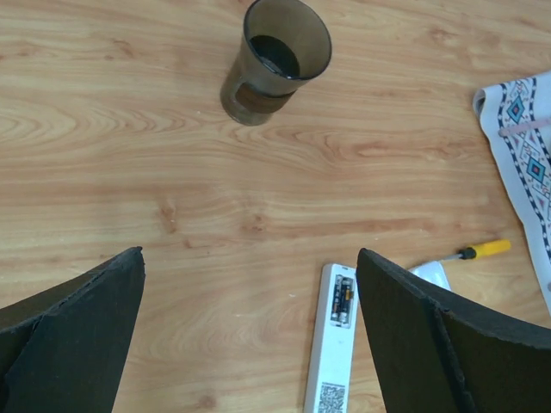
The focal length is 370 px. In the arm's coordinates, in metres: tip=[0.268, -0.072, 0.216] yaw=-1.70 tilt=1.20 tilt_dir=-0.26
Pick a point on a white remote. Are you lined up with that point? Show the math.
White remote: at (331, 359)
Where the gripper would land if it went straight down: (177, 289)
Offset right in the image: about 0.146 m
Offset up in the image: about -0.062 m
Image right, in the arm's axes = (cos(yaw), sin(yaw)) = (cos(-1.70), sin(-1.70)) = (-0.129, -0.992)
Image up, in the arm's axes = (-sin(yaw), cos(yaw)) = (0.992, -0.129)
Move = offset right * image right + offset up * image up = 0.146 * (-0.129, -0.992) + (-0.062) * (0.992, -0.129) = (-0.080, -0.137) m
New position = tip + move = (0.268, -0.072) + (-0.080, -0.137) = (0.188, -0.209) m
Length of the move = sqrt((-0.080)^2 + (-0.137)^2) = 0.159 m
Lined up (within 0.02 m)? 0.159 >= 0.02, so no
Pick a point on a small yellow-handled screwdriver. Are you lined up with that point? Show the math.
Small yellow-handled screwdriver: at (483, 249)
Where the gripper would land if it went straight down: (177, 289)
Offset right in the image: about 0.373 m
Offset up in the image: about 0.060 m
Image right, in the arm's axes = (cos(yaw), sin(yaw)) = (cos(-1.70), sin(-1.70)) = (-0.129, -0.992)
Image up, in the arm's axes = (-sin(yaw), cos(yaw)) = (0.992, -0.129)
Move = offset right * image right + offset up * image up = 0.373 * (-0.129, -0.992) + 0.060 * (0.992, -0.129) = (0.011, -0.378) m
New position = tip + move = (0.268, -0.072) + (0.011, -0.378) = (0.279, -0.450) m
Length of the move = sqrt(0.011^2 + (-0.378)^2) = 0.378 m
Lined up (within 0.02 m)? 0.378 >= 0.02, so no
